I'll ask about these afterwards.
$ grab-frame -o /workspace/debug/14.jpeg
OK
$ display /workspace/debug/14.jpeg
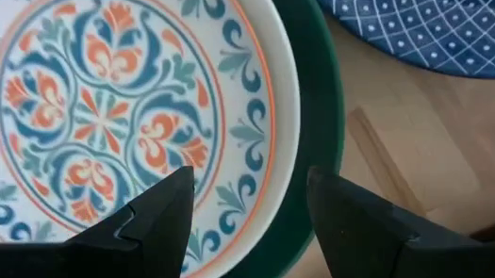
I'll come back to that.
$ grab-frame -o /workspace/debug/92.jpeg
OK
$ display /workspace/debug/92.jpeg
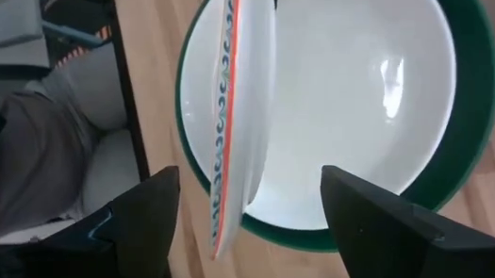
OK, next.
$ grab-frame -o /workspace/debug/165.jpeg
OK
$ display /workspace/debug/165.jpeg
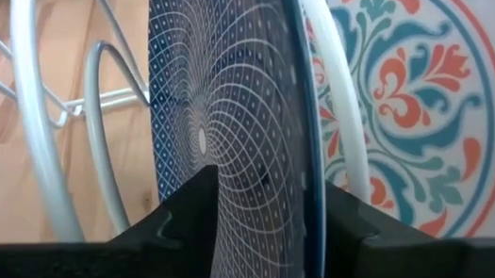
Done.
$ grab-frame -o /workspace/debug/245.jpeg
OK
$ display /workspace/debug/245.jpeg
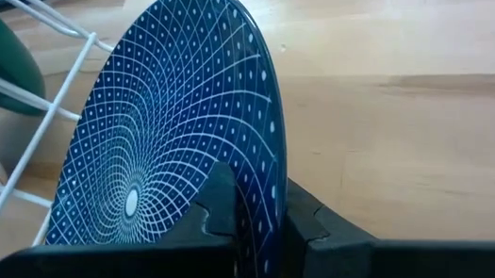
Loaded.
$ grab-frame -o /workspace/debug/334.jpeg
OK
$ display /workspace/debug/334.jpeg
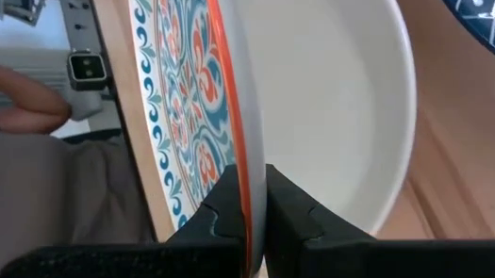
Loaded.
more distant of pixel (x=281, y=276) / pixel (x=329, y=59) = Pixel (x=329, y=59)
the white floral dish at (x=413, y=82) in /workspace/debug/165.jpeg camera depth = 11.2 centimeters
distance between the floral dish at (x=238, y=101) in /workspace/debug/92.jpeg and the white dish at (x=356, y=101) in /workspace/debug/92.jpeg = 15.5 centimeters
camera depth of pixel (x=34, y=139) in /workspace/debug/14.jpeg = 19.0 centimeters
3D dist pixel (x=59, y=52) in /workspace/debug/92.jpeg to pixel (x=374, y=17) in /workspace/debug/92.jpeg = 182.5 centimeters
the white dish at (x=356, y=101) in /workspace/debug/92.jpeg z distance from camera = 23.5 centimeters
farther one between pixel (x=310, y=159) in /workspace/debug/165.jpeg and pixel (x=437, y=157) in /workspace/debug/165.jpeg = Pixel (x=437, y=157) in /workspace/debug/165.jpeg
